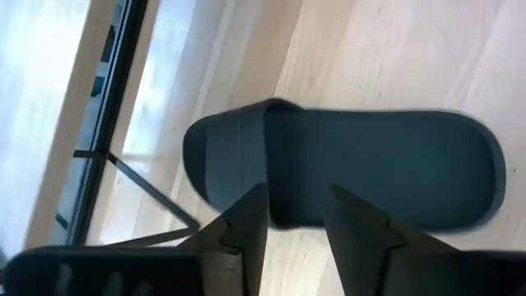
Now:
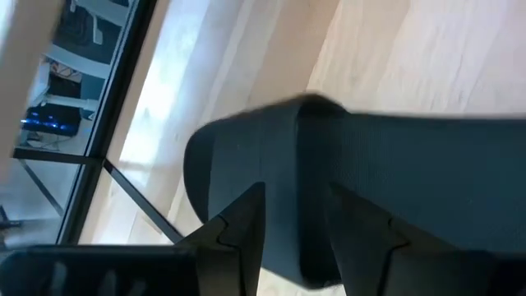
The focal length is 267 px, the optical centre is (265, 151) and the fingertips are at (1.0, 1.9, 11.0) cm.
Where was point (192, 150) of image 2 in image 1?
[189, 143]
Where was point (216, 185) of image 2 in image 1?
[212, 174]
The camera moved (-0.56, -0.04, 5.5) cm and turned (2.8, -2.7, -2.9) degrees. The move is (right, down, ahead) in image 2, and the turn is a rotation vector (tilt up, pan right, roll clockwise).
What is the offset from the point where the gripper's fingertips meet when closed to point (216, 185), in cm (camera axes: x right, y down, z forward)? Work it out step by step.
In image 1: (212, 174)
Lens distortion: small
Without the rotation = (212, 174) rotated by (-2.8, 2.7, 2.9) degrees = (223, 185)
Parallax in x = 223 - 216 = 7 px, too small to triangulate
Estimated depth ≈ 14.6 cm
Right of the camera = (x - centre x) · depth / focal length = (216 - 265) · 14.6 / 267 = -2.7 cm
Down from the camera = (y - centre y) · depth / focal length = (185 - 151) · 14.6 / 267 = 1.9 cm
From the fingertips = (right, down, depth) - fingertips = (-2.7, 1.9, 14.6) - (1.0, 1.9, 11.0) = (-3.7, 0.0, 3.6) cm
Is that point where the fingertips would close? no
